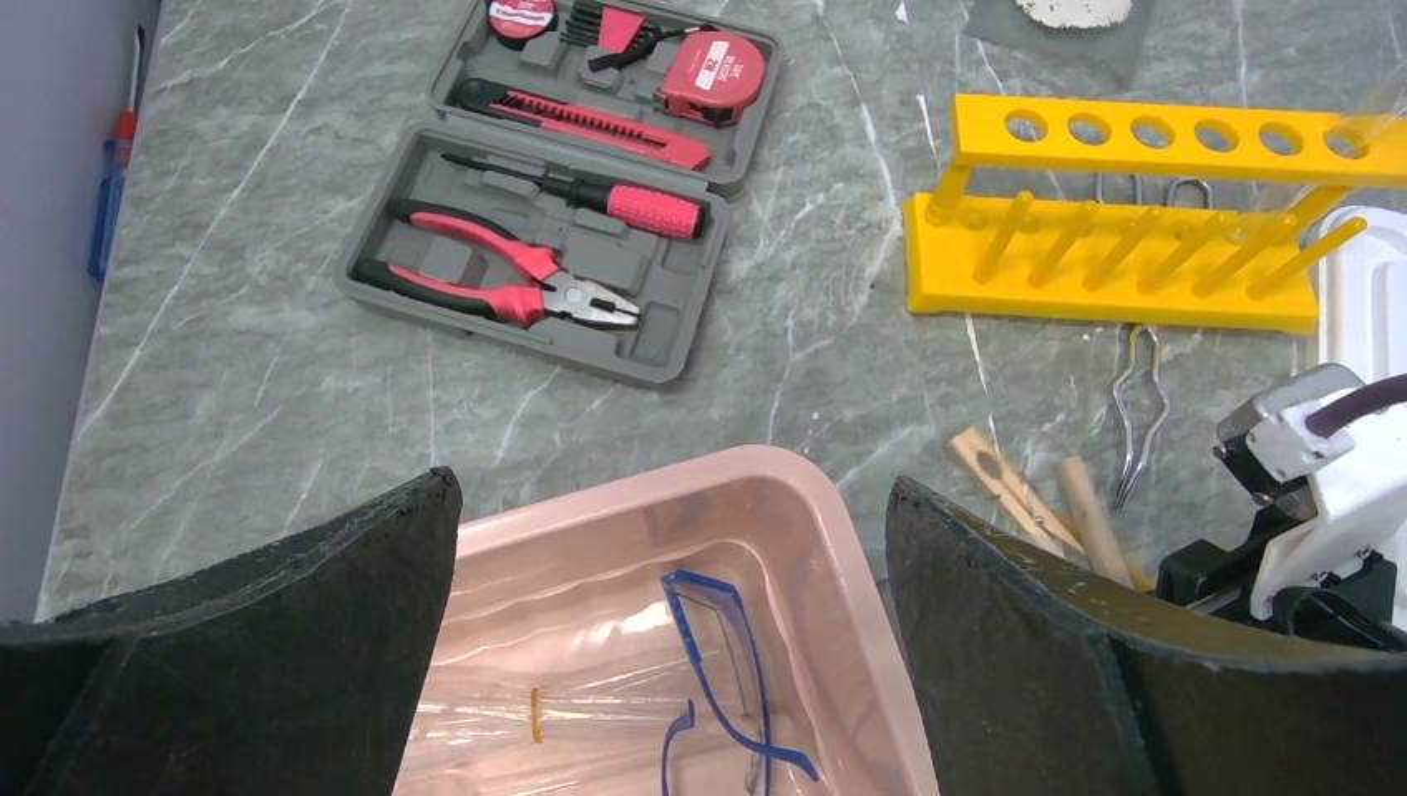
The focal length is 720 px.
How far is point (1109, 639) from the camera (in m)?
0.07
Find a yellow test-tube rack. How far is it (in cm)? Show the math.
Location: (1042, 257)
Opposite edges: (1148, 323), (1160, 104)
Apparent size = sqrt((1160 - 1148)^2 + (323 - 104)^2) = 219 px
Actual size ≈ 12.0 cm
Distance from the camera = focal length * actual size / apparent size = 720 * 12.0 / 219 = 39.5 cm
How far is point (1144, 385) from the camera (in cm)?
41.7
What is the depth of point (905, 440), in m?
0.40
